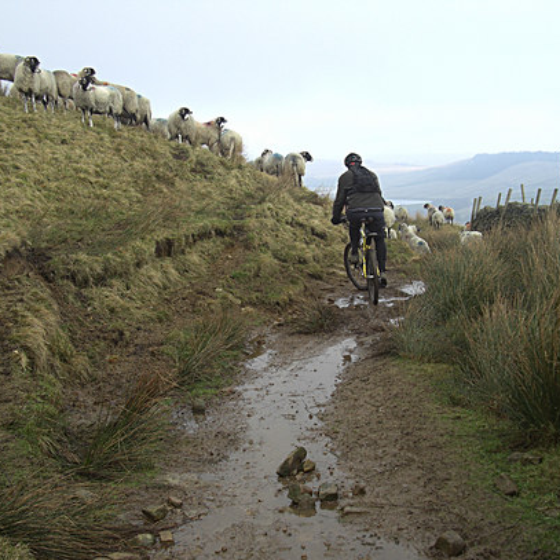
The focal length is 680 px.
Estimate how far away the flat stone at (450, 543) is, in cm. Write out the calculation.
Endpoints: (433, 545), (466, 545)
Actual size ≈ 18.0 cm
Size in pixels = 466 - 433 = 33 px
Depth = focal length · actual size / size in pixels = 680 · 18.0 / 33 = 370.9 cm
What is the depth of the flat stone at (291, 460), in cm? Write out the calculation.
Endpoints: (305, 448), (279, 477)
Actual size ≈ 28.1 cm
Size in pixels = √((305 - 279)² + (477 - 448)²) = 39 px
Depth = focal length · actual size / size in pixels = 680 · 28.1 / 39 = 489.9 cm
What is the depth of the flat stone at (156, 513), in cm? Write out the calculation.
Endpoints: (142, 513), (168, 509)
Actual size ≈ 16.6 cm
Size in pixels = √((168 - 142)² + (513 - 509)²) = 26 px
Depth = focal length · actual size / size in pixels = 680 · 16.6 / 26 = 434.2 cm
